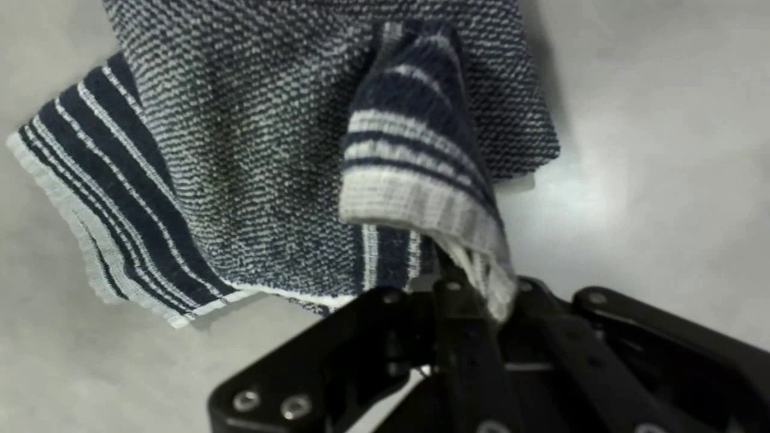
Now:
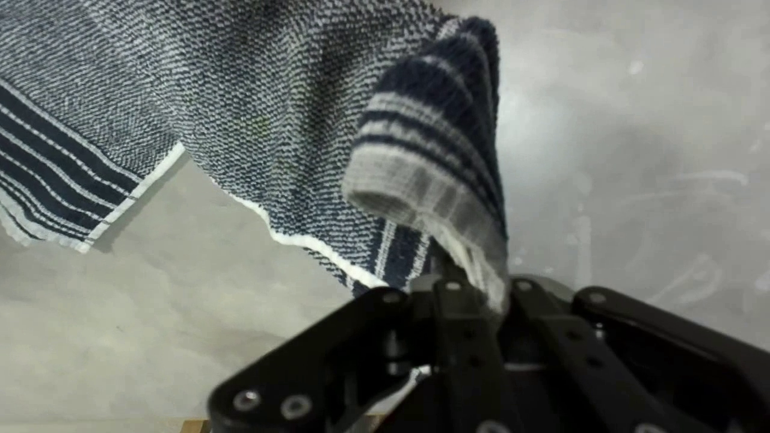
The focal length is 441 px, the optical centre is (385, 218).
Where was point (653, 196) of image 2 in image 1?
out of view
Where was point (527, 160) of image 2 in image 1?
out of view
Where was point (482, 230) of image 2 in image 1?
moved
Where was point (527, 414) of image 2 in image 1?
on the gripper
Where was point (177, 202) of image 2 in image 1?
hidden
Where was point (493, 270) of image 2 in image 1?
on the gripper
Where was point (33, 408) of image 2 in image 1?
out of view
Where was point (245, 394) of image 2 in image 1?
on the gripper
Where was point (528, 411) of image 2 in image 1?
on the gripper
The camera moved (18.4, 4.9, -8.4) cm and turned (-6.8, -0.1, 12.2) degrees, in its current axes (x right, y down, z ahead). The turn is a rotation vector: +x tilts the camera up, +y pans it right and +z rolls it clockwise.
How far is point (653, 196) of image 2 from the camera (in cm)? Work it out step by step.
Match in image 1: out of view, so can't triangulate
Depth by eye ~ 34.3 cm
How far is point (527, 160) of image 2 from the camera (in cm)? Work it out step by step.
Match in image 1: out of view, so can't triangulate
Depth by eye ~ 33.4 cm
